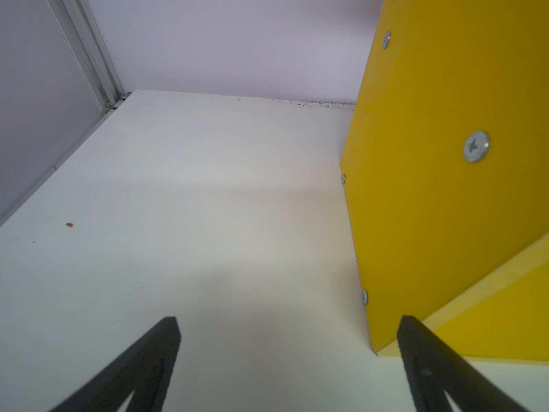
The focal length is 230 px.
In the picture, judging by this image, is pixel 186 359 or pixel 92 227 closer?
pixel 186 359

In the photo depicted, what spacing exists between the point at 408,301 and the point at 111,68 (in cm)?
50.7

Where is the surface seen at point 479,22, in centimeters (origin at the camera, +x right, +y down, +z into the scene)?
(7.9, -6.6, 8.1)

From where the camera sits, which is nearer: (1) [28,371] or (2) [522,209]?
(2) [522,209]

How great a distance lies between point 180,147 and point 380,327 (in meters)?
0.281

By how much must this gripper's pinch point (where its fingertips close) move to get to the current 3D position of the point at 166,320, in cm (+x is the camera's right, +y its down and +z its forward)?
(-4.7, -0.6, -0.4)

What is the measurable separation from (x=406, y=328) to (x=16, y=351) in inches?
9.15

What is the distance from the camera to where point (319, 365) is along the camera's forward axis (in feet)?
0.512

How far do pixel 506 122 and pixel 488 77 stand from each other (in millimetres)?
19

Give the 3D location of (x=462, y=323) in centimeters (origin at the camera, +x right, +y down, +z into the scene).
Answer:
(14.2, 8.3, 16.8)

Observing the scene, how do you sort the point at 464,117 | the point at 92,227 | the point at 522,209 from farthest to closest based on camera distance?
the point at 92,227, the point at 464,117, the point at 522,209

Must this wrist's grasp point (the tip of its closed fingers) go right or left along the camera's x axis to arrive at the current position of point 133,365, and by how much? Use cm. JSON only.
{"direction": "left", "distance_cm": 4.8}

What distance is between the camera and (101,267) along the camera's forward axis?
0.196 metres

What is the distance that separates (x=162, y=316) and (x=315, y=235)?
0.138 meters

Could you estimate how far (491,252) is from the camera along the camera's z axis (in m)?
0.074

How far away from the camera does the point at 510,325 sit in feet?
0.552

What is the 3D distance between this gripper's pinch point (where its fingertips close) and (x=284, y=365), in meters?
0.079

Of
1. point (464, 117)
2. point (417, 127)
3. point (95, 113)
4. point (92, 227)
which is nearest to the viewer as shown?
point (464, 117)

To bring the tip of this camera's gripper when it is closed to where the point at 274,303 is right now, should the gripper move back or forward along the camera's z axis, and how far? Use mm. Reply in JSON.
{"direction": "forward", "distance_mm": 84}

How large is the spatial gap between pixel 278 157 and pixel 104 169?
0.199 m

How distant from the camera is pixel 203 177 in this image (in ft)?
0.874

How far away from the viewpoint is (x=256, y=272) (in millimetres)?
196

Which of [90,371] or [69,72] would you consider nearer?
[90,371]

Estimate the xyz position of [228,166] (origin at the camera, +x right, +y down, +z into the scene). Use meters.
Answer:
(-0.055, -0.046, 0.280)

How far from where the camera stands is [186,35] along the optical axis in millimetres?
359

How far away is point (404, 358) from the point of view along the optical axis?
91 millimetres

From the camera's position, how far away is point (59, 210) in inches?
9.10
